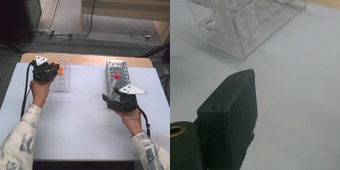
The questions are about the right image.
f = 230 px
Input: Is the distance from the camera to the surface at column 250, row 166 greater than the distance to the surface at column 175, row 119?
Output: no
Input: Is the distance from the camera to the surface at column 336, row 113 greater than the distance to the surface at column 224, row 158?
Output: yes
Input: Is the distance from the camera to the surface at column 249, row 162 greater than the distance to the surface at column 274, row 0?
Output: no
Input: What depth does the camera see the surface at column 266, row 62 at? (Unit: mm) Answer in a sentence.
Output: The surface at column 266, row 62 appears at a camera distance of 300 mm.
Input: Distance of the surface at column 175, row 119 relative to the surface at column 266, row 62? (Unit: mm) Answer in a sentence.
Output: The surface at column 266, row 62 and the surface at column 175, row 119 sit about 124 mm from each other.
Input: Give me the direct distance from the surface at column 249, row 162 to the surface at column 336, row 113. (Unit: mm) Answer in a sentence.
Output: From the surface at column 249, row 162 to the surface at column 336, row 113 it is 98 mm.
